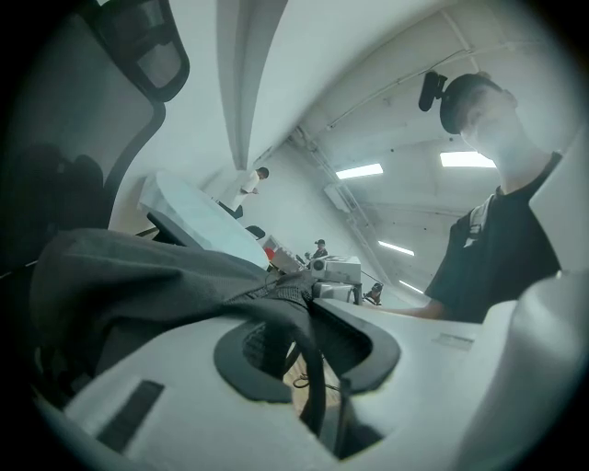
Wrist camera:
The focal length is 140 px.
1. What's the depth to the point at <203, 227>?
Approximately 0.60 m.
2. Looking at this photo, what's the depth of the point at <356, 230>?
Its depth is about 4.83 m.
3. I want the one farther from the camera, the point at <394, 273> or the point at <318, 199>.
The more distant is the point at <394, 273>.
